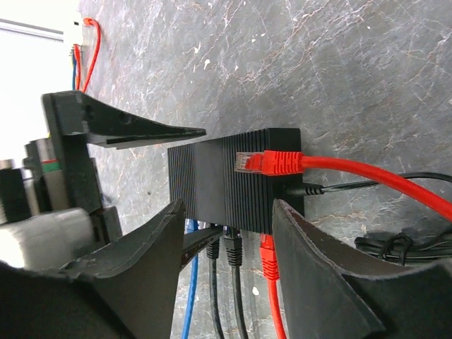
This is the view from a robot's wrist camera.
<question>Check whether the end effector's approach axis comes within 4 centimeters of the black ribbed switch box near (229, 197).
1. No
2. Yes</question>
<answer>1.</answer>
